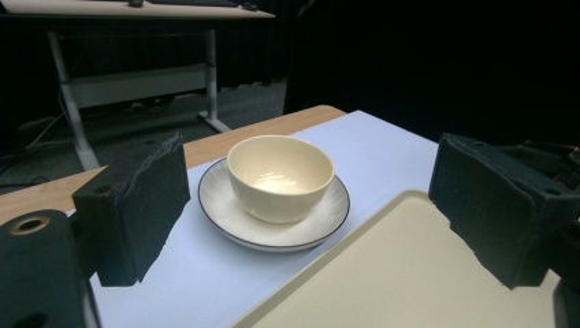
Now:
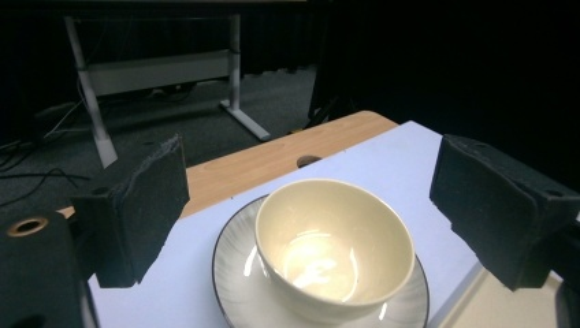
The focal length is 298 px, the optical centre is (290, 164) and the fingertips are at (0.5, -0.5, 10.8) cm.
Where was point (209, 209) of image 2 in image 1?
[193, 168]
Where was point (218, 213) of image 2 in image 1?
[200, 169]
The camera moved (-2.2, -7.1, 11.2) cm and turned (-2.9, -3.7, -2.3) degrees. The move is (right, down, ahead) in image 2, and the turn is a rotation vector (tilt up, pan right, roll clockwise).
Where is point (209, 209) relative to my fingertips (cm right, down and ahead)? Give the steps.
In image 1: (193, 168)
Lens distortion: small
Without the rotation = (193, 168) rotated by (2.9, 3.7, 2.3) degrees = (214, 150)
Parallax in y = 150 - 209 = -59 px
Pixels from centre = 150 - 164 = -14 px
Depth = (focal length * move down - pixels from centre * move ahead) / parallax = (298 * (-7.1) - (-14) * 11.2) / (-59) = (-2115.8 - (-156.8)) / (-59) = -1959 / (-59) = 33.2 cm
Right of the camera = (x - centre x) * depth / focal length = (209 - 290) * 33.2 / 298 = -9.0 cm
Down from the camera = (y - centre y) * depth / focal length = (209 - 164) * 33.2 / 298 = 5.0 cm
From the fingertips = (right, down, depth) - fingertips = (-9.0, 5.0, 33.2) - (0.5, -0.5, 10.8) = (-9.5, 5.5, 22.4) cm
Between the fingers? no
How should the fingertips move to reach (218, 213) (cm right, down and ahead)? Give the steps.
In image 1: (200, 169)
Lens distortion: small
Without the rotation = (200, 169) rotated by (2.9, 3.7, 2.3) degrees = (221, 151)
Parallax in y = 151 - 213 = -62 px
Pixels from centre = 151 - 164 = -13 px
Depth = (focal length * move down - pixels from centre * move ahead) / parallax = (298 * (-7.1) - (-13) * 11.2) / (-62) = (-2115.8 - (-145.6)) / (-62) = -1970.2 / (-62) = 31.8 cm
Right of the camera = (x - centre x) * depth / focal length = (218 - 290) * 31.8 / 298 = -7.7 cm
Down from the camera = (y - centre y) * depth / focal length = (213 - 164) * 31.8 / 298 = 5.2 cm
From the fingertips = (right, down, depth) - fingertips = (-7.7, 5.2, 31.8) - (0.5, -0.5, 10.8) = (-8.2, 5.7, 21.0) cm
Between the fingers? no
